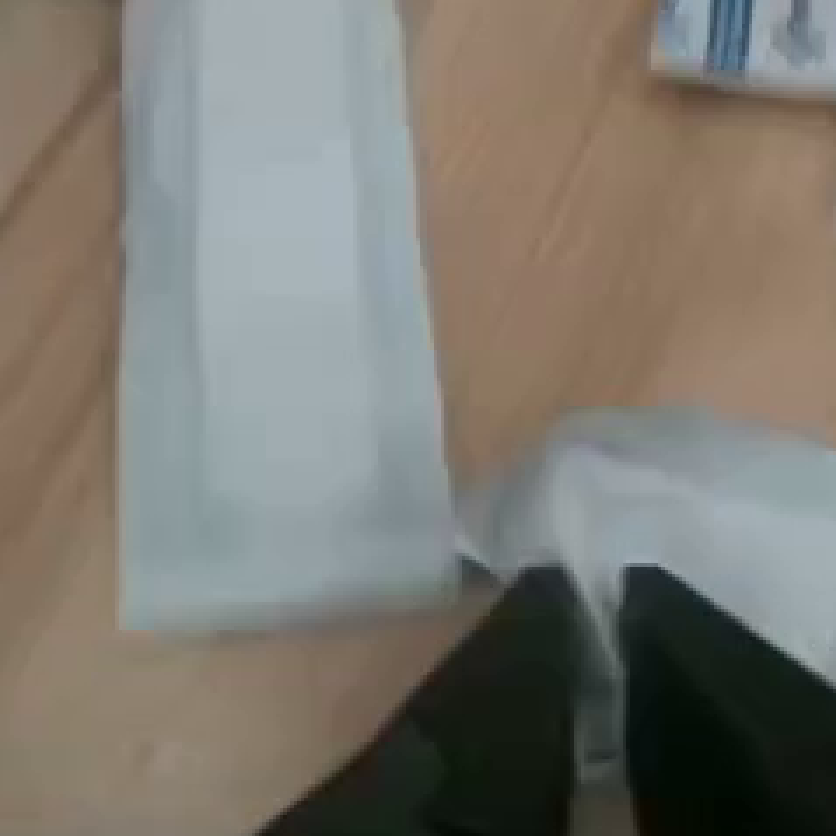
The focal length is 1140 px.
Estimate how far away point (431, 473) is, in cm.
11.7
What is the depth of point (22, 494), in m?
0.116
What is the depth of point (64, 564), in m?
0.114
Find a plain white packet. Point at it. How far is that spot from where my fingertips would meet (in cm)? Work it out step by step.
Where the fingertips would meet: at (602, 629), depth ≈ 11.0 cm
Plain white packet: at (285, 477), depth ≈ 11.6 cm
Ahead = object depth − fingertip depth = 11.6 − 11.0 = 0.6 cm
Right of the fingertips ≈ -3.2 cm
Down from the fingertips ≈ -1.4 cm
Straight-line distance = √(ahead² + right² + down²) = √(0.6² + (-3.2)² + (-1.4)²) = 3.5 cm
